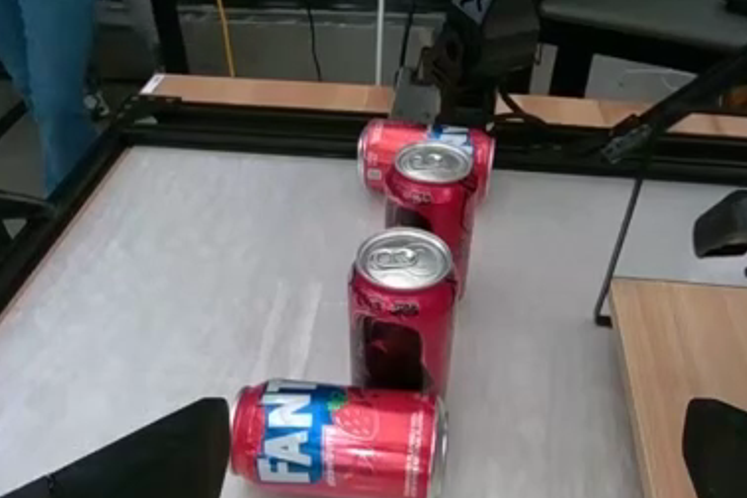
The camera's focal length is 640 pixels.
how much do i slide the jaws over and up or down so they're lined up on the red can at (332, 441)
left by 4.4 centimetres, down by 13.1 centimetres
How far from the tips of my gripper is the Diet Coke can at (429, 178)?
~33.4 centimetres
How far ahead, along the approach direction, is the red can at (332, 441) from the gripper fingers?
~20.8 centimetres
